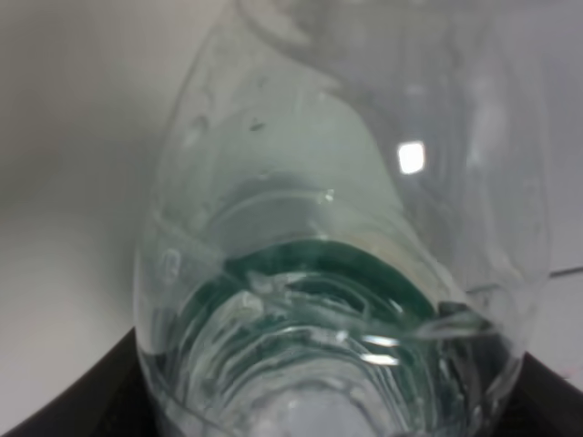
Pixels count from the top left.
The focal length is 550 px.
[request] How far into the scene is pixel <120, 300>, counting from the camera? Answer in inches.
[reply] about 9.2 in
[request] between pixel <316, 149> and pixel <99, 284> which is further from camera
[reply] pixel <316, 149>
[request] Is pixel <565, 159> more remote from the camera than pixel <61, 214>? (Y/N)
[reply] Y
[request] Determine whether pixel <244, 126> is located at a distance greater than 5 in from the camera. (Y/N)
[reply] Y
